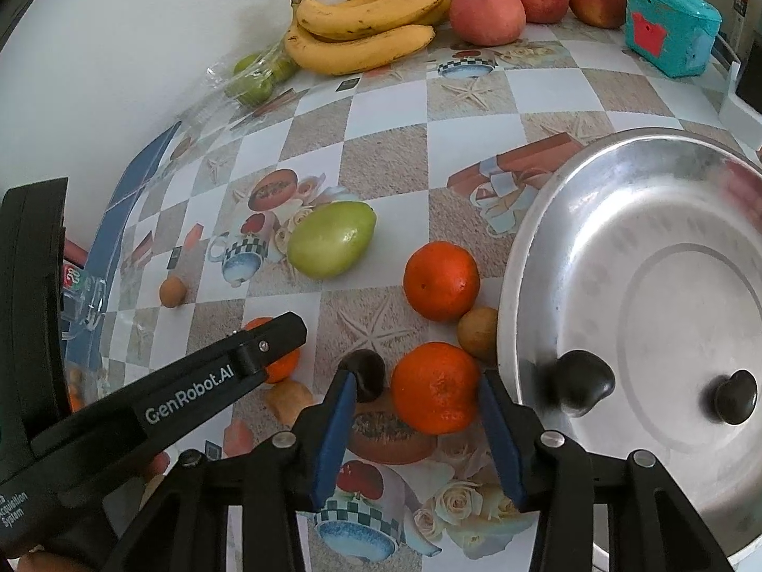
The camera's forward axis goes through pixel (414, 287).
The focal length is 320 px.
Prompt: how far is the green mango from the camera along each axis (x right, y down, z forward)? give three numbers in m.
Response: -0.043, -0.030, 0.164

